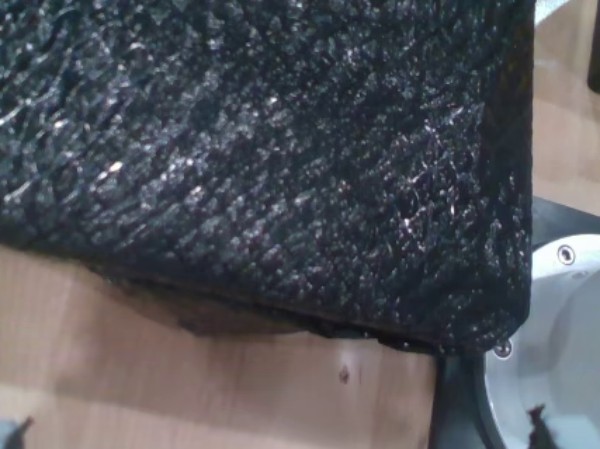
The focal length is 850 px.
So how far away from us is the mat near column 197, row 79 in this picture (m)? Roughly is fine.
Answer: Approximately 0.25 meters
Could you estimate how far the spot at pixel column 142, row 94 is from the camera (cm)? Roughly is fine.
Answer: Approximately 24 centimeters
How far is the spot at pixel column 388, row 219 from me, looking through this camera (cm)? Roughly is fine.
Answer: Approximately 26 centimeters
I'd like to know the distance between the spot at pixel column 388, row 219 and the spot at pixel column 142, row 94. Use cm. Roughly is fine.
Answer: Approximately 8 centimeters
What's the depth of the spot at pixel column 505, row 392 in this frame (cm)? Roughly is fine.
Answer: Approximately 35 centimeters
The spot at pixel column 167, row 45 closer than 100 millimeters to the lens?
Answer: Nope
